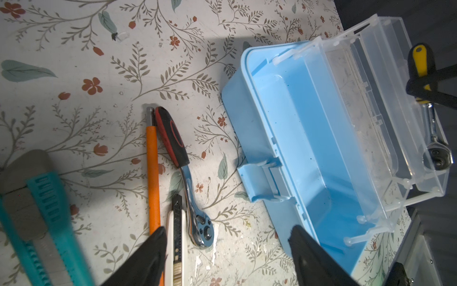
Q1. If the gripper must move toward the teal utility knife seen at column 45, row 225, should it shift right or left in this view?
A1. left

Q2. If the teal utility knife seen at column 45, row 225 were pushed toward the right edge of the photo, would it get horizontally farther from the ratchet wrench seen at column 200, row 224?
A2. no

